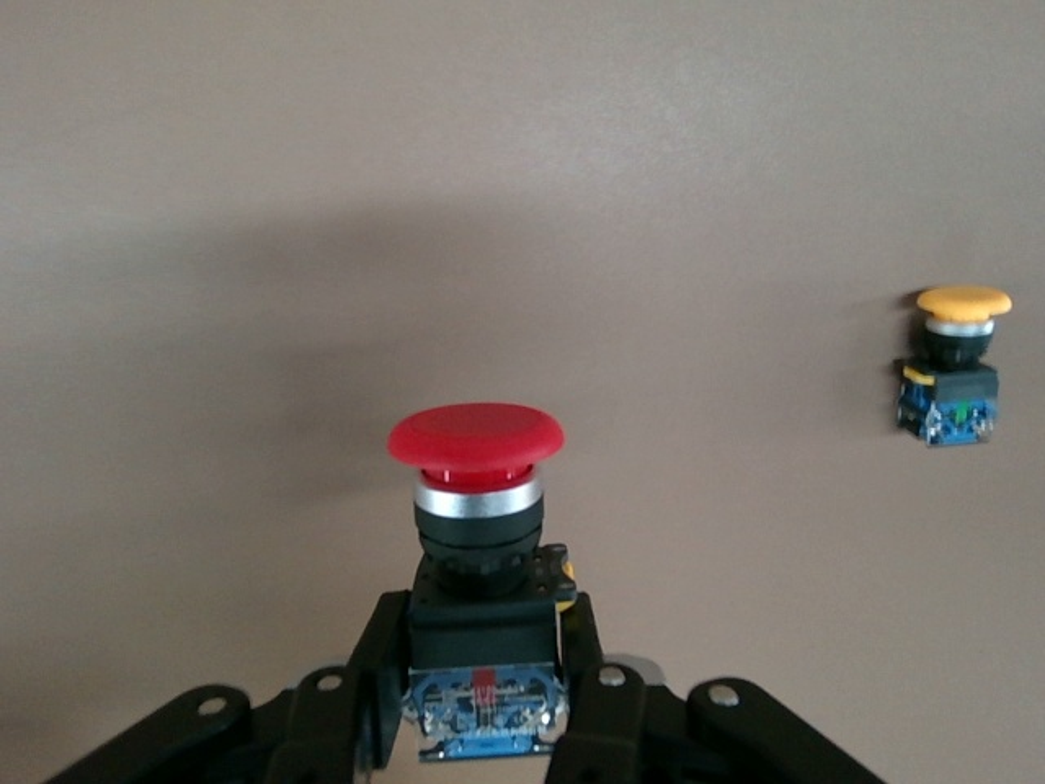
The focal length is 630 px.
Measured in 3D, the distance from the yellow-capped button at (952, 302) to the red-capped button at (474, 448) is 28 centimeters.
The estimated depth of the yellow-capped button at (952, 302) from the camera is 30 centimeters.
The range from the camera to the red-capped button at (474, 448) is 13 centimeters.
